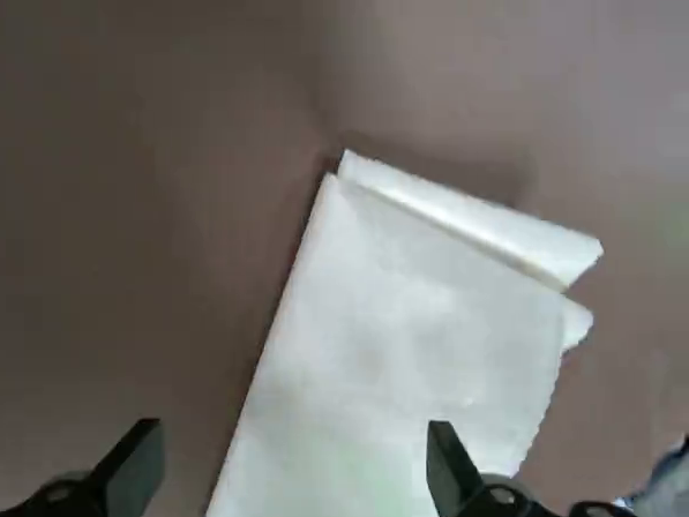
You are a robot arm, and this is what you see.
Are the gripper and the cloth @ (424, 309) aligned to within 4.8 centimetres?

no

Estimate how much forward motion is left before the fingertips draw level with the cloth @ (424, 309). (in cm) Spell it out.

ten centimetres

